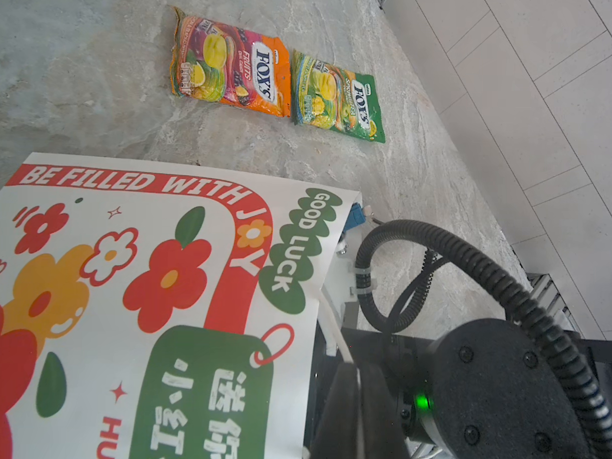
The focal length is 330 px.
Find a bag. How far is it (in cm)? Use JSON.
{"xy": [231, 65], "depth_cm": 46.2}
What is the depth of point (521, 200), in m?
0.74
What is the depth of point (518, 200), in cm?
74.4
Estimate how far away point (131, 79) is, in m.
0.42
